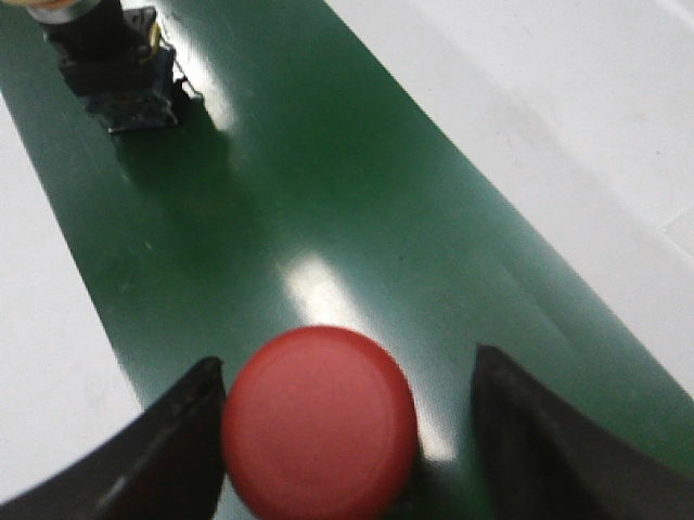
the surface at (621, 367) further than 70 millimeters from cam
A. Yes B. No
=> A
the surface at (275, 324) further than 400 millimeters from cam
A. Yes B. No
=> B
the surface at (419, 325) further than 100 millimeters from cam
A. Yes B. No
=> A
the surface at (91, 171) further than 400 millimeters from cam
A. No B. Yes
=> A
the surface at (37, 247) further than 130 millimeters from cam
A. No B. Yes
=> B
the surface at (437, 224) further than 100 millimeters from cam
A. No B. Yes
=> B
